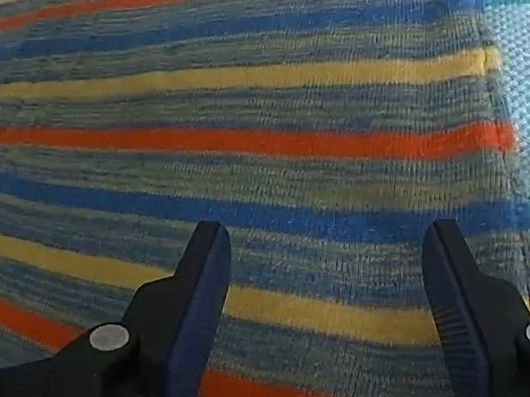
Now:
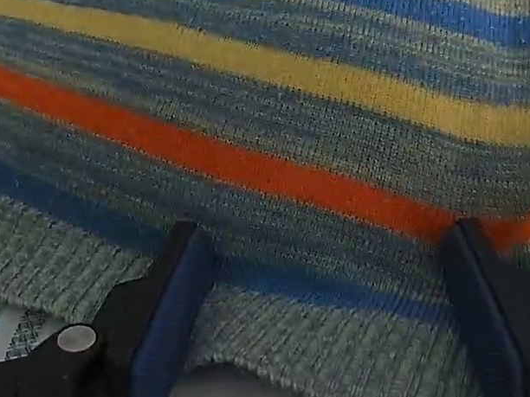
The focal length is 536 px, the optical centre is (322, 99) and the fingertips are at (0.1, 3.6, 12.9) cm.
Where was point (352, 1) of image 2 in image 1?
[273, 228]
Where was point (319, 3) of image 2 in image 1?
[244, 233]
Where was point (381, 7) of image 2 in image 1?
[298, 231]
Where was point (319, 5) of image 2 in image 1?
[244, 235]
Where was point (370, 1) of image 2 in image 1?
[288, 227]
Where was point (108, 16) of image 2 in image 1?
[81, 258]
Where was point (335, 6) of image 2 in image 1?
[258, 235]
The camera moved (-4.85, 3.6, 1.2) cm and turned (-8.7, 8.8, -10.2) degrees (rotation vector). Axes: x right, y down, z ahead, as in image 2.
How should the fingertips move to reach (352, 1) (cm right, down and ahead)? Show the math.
In image 1: (273, 228)
Lens distortion: small
Corrected for the turn = (273, 228) rotated by (8.7, -8.8, 10.2) degrees = (175, 129)
Shift in x = 175 - 352 = -177 px
Pixels from centre = 175 - 322 = -147 px
Depth = (focal length * move right - pixels from centre * move ahead) / shift = (536 * (-4.85) - (-147) * 1.2) / (-177) = (-2599.6 - (-176.4)) / (-177) = -2423.2 / (-177) = 13.7 cm
Right of the camera = (x - centre x) * depth / focal length = (352 - 322) * 13.7 / 536 = 0.8 cm
Down from the camera = (y - centre y) * depth / focal length = (1 - 99) * 13.7 / 536 = -2.5 cm
Offset = (right, down, depth) - fingertips = (0.8, -2.5, 13.7) - (0.1, 3.6, 12.9) = (0.7, -6.1, 0.8) cm
Between the fingers? no
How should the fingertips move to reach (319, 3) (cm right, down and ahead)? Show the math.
In image 1: (244, 233)
Lens distortion: small
Corrected for the turn = (244, 233) rotated by (8.7, -8.8, 10.2) degrees = (145, 129)
Shift in x = 145 - 319 = -174 px
Pixels from centre = 145 - 322 = -177 px
Depth = (focal length * move right - pixels from centre * move ahead) / shift = (536 * (-4.85) - (-177) * 1.2) / (-174) = (-2599.6 - (-212.4)) / (-174) = -2387.2 / (-174) = 13.7 cm
Right of the camera = (x - centre x) * depth / focal length = (319 - 322) * 13.7 / 536 = -0.1 cm
Down from the camera = (y - centre y) * depth / focal length = (3 - 99) * 13.7 / 536 = -2.5 cm
Offset = (right, down, depth) - fingertips = (-0.1, -2.5, 13.7) - (0.1, 3.6, 12.9) = (-0.2, -6.1, 0.8) cm
Between the fingers? no
